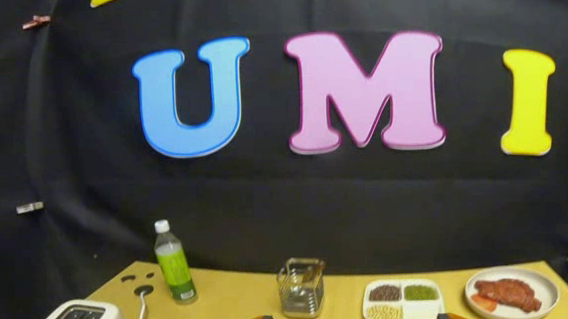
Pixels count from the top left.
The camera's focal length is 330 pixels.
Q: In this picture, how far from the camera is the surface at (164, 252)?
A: Looks like 24.6 inches.
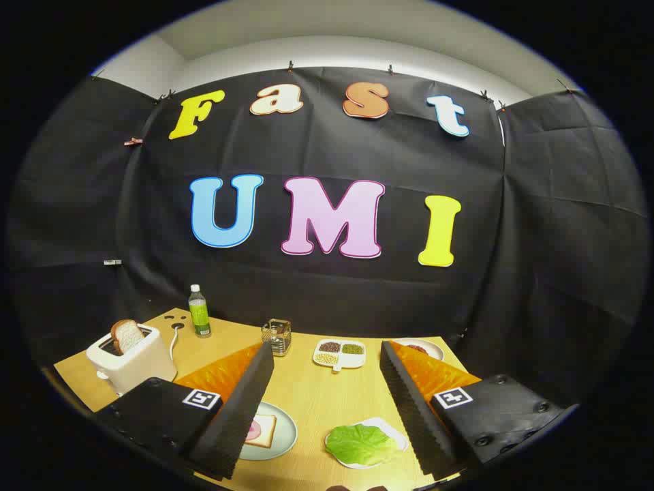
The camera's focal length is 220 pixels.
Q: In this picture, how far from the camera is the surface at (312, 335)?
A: Looks like 29.5 inches.
